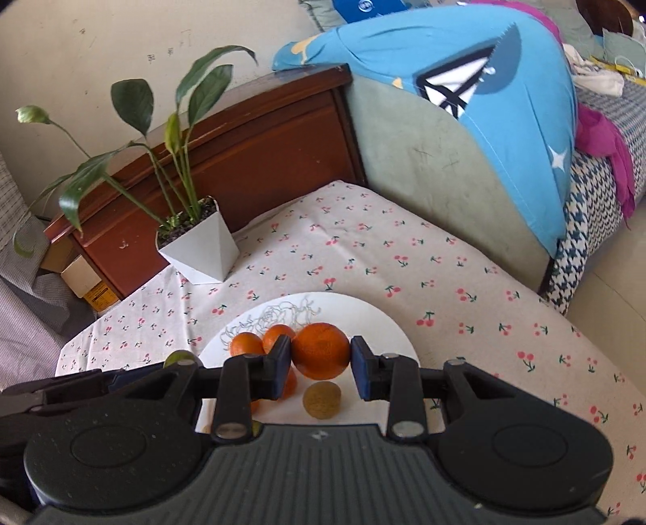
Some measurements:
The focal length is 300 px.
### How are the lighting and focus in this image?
Bright, even indoor light and mostly sharp focus

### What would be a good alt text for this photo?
A black robot gripper reaches over a plate of fruit on a cherry-print cloth, with a potted plant and a bed behind it.

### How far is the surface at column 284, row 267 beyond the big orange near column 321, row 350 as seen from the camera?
By about 22.2 centimetres.

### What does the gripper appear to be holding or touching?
The gripper's open fingers are on either side of a large orange fruit, but it's not clear whether they are touching it.

